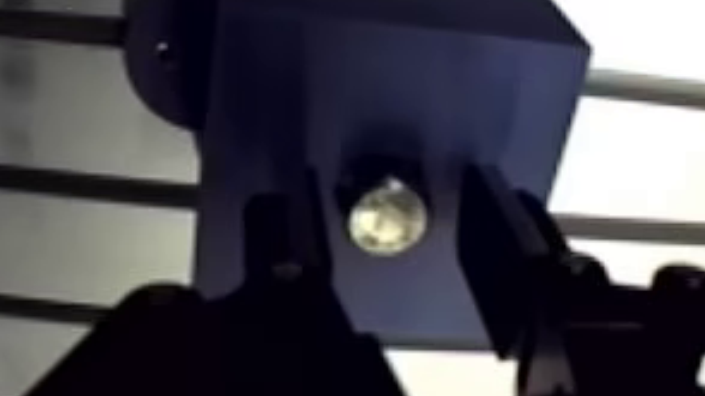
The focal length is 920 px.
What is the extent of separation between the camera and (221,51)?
17.0 cm

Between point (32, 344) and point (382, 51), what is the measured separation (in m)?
0.183

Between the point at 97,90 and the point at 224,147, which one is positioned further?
the point at 97,90

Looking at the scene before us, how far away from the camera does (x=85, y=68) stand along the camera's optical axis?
24.3 cm

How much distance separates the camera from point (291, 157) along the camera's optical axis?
0.596ft

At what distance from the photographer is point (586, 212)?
0.287 meters

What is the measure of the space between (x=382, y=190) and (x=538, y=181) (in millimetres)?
35

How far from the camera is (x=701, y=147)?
280mm

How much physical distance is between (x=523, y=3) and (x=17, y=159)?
151mm

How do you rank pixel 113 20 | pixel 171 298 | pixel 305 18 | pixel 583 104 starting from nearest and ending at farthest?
pixel 171 298 < pixel 305 18 < pixel 113 20 < pixel 583 104

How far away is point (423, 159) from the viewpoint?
0.610 feet

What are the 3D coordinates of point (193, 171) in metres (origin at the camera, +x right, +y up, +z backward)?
(-0.046, 0.008, -0.264)

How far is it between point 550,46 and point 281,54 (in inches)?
2.08

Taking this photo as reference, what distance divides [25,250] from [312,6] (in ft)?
0.485

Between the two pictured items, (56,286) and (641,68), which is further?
(56,286)

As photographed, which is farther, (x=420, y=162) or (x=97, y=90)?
(x=97, y=90)

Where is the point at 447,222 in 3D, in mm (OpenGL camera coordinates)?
(20, -5, -194)

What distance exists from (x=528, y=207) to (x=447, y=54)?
0.034 meters

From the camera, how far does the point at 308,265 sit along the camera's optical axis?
14.0cm

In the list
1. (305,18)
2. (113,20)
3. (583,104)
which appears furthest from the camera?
(583,104)

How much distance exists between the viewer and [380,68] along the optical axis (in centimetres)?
17.4

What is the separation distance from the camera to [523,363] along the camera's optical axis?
0.148m

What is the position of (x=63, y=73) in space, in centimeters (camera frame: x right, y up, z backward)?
(-7.9, 3.4, -24.2)
